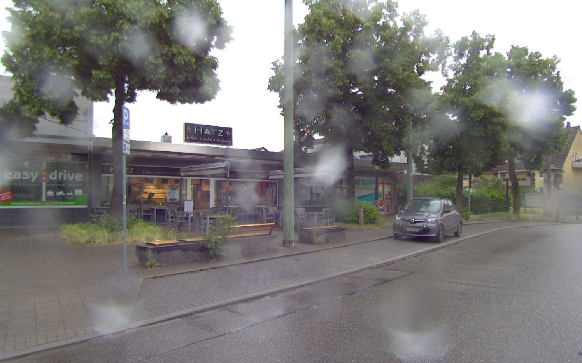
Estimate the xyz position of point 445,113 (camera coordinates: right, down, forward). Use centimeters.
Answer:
(990, -424, 2560)

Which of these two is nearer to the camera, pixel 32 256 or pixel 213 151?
pixel 32 256

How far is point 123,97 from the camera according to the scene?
15.4m

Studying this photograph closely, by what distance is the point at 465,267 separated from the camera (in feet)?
28.1

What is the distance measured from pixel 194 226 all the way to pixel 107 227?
3010mm

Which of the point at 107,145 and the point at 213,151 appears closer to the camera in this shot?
the point at 107,145

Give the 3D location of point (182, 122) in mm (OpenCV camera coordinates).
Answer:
(-5655, -2935, 19639)

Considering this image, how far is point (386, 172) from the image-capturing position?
3041 centimetres

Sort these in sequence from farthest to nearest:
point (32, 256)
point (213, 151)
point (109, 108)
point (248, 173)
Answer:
point (248, 173)
point (213, 151)
point (109, 108)
point (32, 256)

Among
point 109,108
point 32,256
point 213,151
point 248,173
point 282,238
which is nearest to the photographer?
point 32,256

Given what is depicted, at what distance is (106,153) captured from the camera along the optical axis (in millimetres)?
18359

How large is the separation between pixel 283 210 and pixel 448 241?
6.05 m

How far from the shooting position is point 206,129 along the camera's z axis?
2041 centimetres

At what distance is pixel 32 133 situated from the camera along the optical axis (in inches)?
603

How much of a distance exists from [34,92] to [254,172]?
13871mm

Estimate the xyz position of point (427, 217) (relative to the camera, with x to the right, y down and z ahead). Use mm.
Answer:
(4791, 1238, 13887)

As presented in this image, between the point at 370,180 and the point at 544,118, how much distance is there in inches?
472

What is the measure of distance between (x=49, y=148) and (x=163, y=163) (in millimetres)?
5345

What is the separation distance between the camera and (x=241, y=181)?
28.1 metres

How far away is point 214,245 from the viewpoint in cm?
909

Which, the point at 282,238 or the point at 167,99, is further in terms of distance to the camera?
the point at 167,99

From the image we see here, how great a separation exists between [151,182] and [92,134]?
8.95 meters

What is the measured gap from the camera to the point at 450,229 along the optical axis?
51.6 feet
